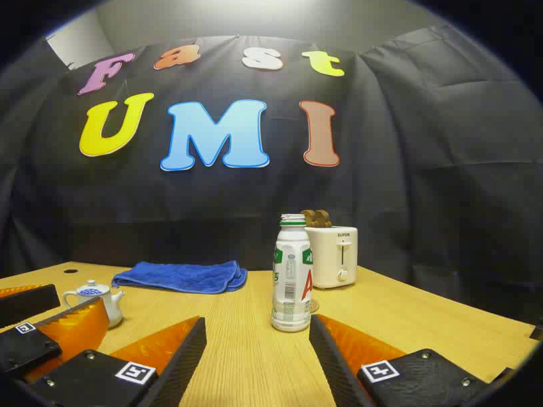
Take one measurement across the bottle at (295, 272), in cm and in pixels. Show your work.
Real size ≈ 5.7 cm
Edge pixels: (273, 271), (311, 273)
Size in pixels = √((311 - 273)² + (273 - 271)²) = 38 px
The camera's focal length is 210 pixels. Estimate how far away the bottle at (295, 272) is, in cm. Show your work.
Depth = focal length × real size / size in pixels = 210 × 5.7 / 38 = 31.5 cm
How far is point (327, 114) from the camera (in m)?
0.69
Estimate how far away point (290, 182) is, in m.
0.68
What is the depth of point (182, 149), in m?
0.61
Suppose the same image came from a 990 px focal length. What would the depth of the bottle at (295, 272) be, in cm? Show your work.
Depth = focal length × real size / size in pixels = 990 × 5.7 / 38 = 148.5 cm
